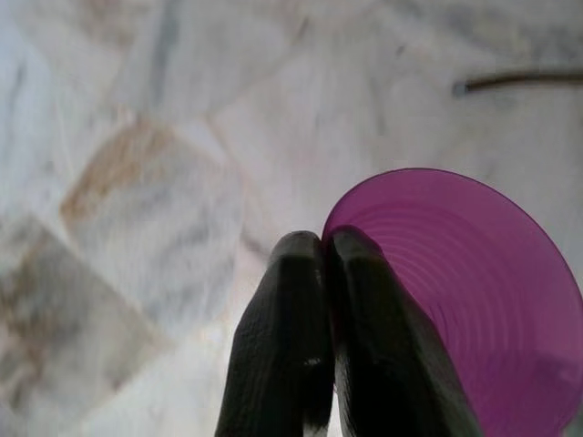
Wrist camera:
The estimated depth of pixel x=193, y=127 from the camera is 31.1 in.
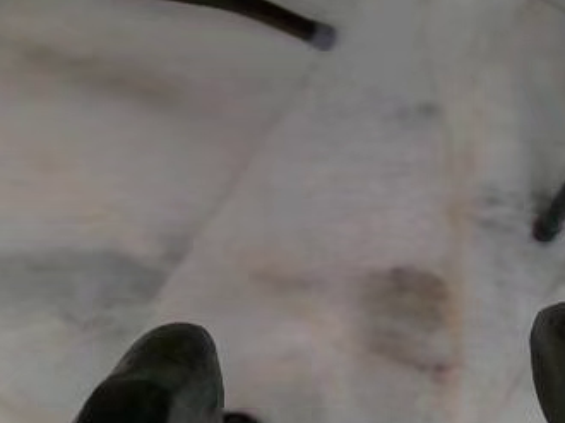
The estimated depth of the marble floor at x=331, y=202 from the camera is 26.5 in.
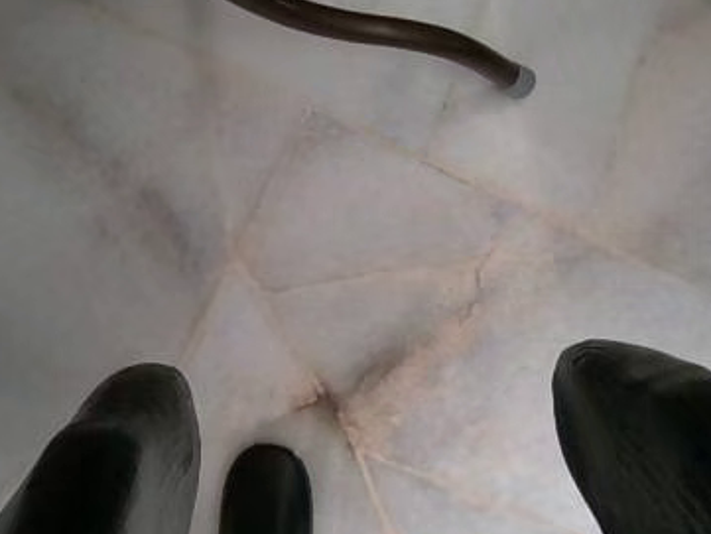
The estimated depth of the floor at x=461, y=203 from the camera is 26.8 in.
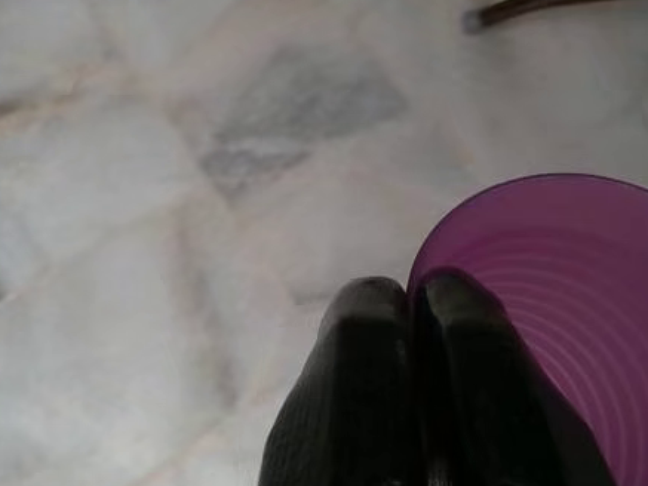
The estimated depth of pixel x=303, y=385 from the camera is 2.7 in.
